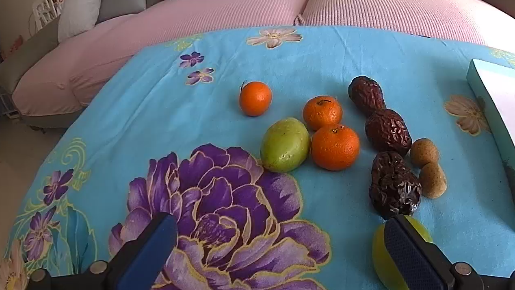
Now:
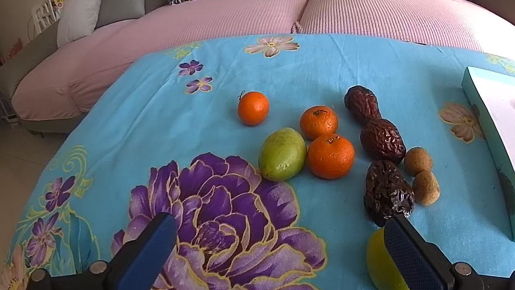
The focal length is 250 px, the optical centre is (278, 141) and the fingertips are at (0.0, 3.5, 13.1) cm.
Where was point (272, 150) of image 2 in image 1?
[275, 140]
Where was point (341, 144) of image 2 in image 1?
[346, 134]
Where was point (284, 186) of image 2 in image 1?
[287, 178]
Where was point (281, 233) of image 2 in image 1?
[284, 226]
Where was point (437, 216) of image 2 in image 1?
[444, 210]
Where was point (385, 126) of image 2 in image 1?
[391, 116]
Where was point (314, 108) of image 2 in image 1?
[318, 98]
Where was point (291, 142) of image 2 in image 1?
[294, 133]
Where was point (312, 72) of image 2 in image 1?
[315, 63]
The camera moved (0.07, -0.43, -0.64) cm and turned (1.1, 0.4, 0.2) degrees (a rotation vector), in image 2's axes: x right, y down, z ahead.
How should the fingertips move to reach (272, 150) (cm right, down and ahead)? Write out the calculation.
Same point in image 1: (275, 140)
Lens distortion: small
Without the rotation = (275, 140) rotated by (-1.1, -0.4, -0.2) degrees = (273, 145)
Shift in y = 145 - 150 = -5 px, too small to triangulate
Depth by eye ≈ 19.7 cm
Right of the camera = (x - centre x) * depth / focal length = (272 - 278) * 19.7 / 250 = -0.5 cm
Down from the camera = (y - centre y) * depth / focal length = (150 - 141) * 19.7 / 250 = 0.7 cm
From the fingertips = (right, down, depth) - fingertips = (-0.5, 0.7, 19.7) - (0.0, 3.5, 13.1) = (-0.5, -2.8, 6.6) cm
Between the fingers? no
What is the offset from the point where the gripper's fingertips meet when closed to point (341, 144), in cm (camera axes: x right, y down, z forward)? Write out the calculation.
Same point in image 1: (346, 134)
Lens distortion: small
Without the rotation = (346, 134) rotated by (-1.1, -0.4, -0.2) degrees = (344, 139)
Shift in y = 139 - 144 = -5 px, too small to triangulate
Depth by eye ≈ 19.5 cm
Right of the camera ≈ 5.1 cm
Down from the camera ≈ 0.3 cm
From the fingertips = (right, down, depth) - fingertips = (5.1, 0.3, 19.5) - (0.0, 3.5, 13.1) = (5.1, -3.2, 6.4) cm
Between the fingers? no
